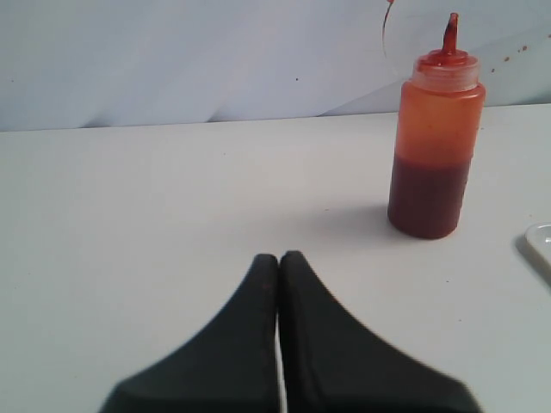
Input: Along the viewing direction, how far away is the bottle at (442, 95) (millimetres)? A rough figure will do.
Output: The scene depth at the bottle at (442, 95) is 362 millimeters.
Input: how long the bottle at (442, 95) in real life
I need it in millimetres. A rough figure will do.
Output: From one end to the other, the bottle at (442, 95) is roughly 202 millimeters.
